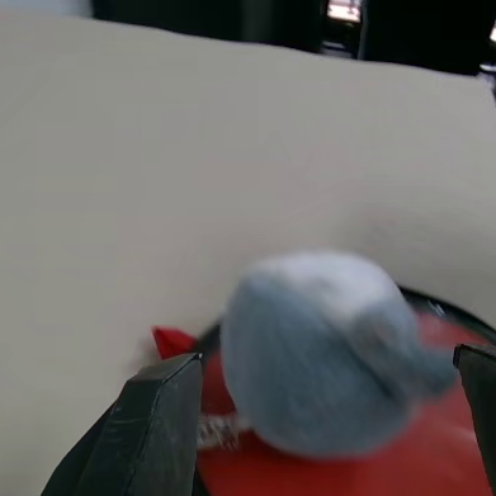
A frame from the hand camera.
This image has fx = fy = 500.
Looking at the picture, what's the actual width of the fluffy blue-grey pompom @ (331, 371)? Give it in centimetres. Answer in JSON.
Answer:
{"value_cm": 6.1}
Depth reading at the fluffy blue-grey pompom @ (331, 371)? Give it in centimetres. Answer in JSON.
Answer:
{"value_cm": 14.0}
